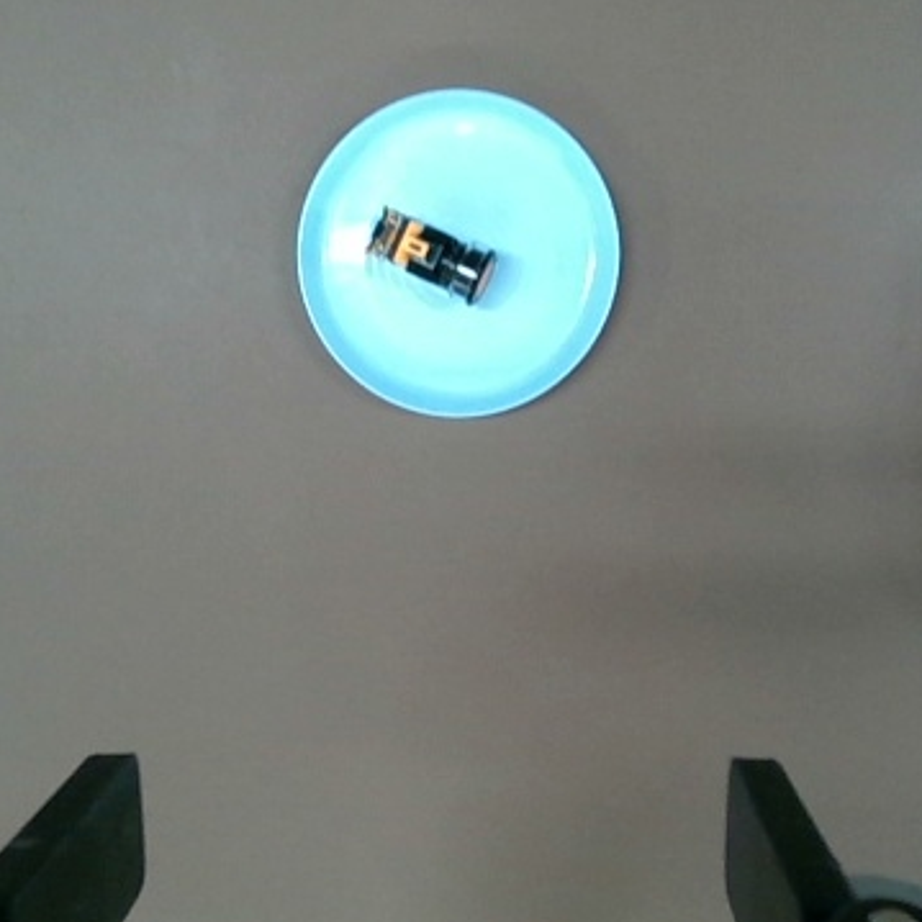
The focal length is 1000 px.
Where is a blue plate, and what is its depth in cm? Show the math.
Position in the image: (473, 163)
Endpoints: (458, 91), (458, 417)
Apparent size = 417 − 91 = 326 px
True size ≈ 18.7 cm
Distance = focal length × true size / apparent size = 1000 × 18.7 / 326 = 57.4 cm
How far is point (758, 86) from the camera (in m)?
0.577
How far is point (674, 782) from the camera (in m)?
0.623
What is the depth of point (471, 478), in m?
0.605
